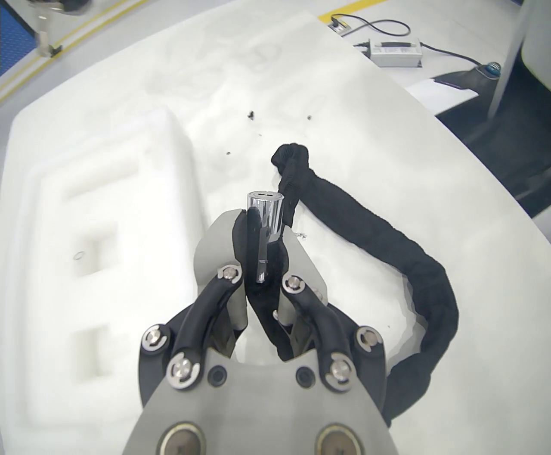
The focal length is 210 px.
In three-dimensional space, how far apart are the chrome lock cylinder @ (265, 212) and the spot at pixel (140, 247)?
138 millimeters
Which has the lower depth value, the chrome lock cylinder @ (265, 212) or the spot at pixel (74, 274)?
the chrome lock cylinder @ (265, 212)
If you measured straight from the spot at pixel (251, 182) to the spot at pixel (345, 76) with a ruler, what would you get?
200 millimeters
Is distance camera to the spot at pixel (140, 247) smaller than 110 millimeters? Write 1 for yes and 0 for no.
0
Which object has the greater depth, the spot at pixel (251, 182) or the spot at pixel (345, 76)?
the spot at pixel (345, 76)
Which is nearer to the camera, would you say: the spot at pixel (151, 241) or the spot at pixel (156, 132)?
the spot at pixel (151, 241)
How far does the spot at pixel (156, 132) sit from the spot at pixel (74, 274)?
167 millimeters
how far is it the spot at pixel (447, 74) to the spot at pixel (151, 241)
836 millimeters
